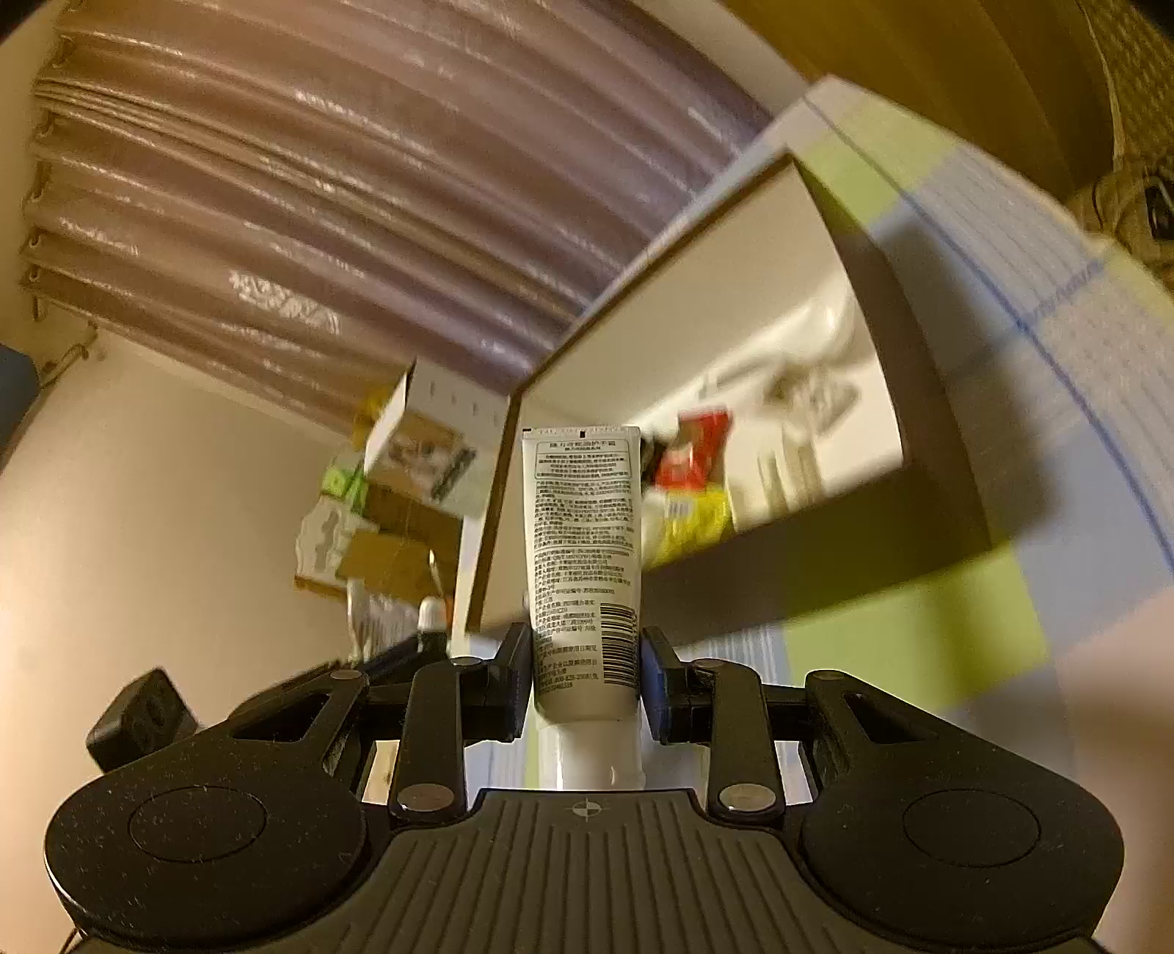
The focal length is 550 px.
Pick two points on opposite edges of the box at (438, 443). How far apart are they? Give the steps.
True span ≈ 18.2 cm
Edge pixels: (416, 499), (464, 378)
Span in pixels = sqrt((464 - 416)^2 + (499 - 378)^2) = 130 px
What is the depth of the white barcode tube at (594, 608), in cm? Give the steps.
True span ≈ 2.5 cm
Edge pixels: (530, 609), (638, 608)
Span in pixels = sqrt((638 - 530)^2 + (609 - 608)^2) = 108 px
Distance from the camera = focal length * true span / span in pixels = 550 * 2.5 / 108 = 12.7 cm
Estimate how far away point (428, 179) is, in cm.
127.5
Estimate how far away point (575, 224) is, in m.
1.429
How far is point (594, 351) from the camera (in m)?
0.458
